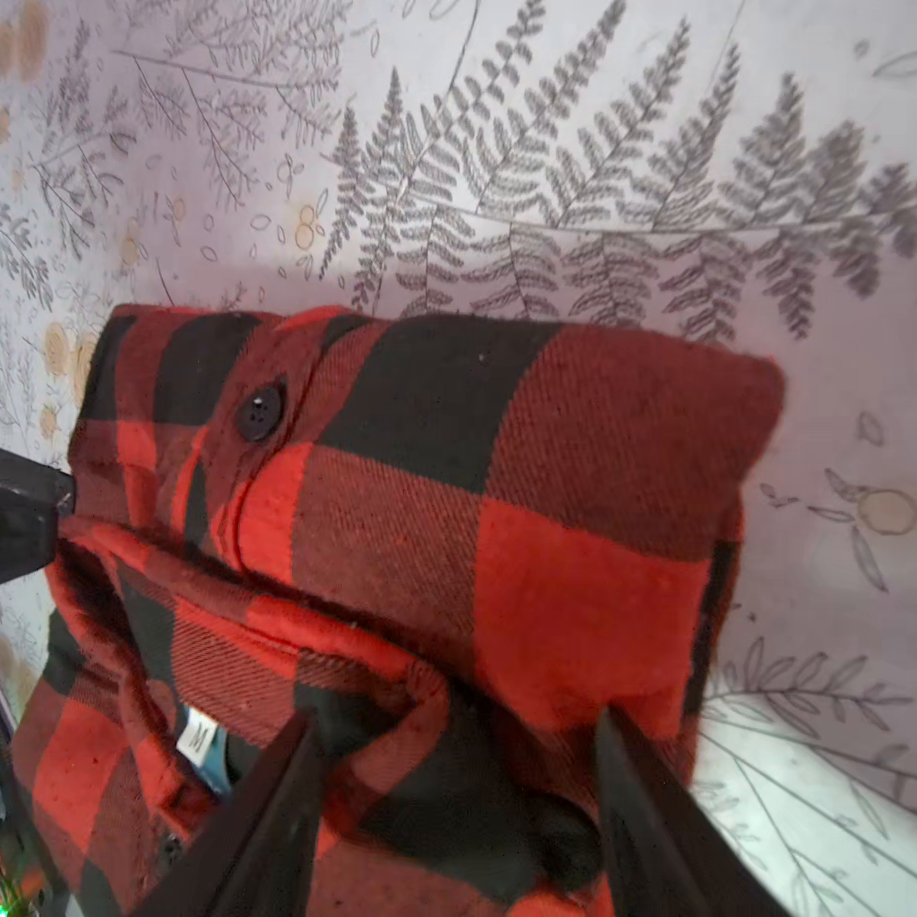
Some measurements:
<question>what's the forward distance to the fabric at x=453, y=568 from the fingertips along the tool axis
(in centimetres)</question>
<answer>0.9 cm</answer>
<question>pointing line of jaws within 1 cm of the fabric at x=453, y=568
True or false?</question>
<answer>false</answer>
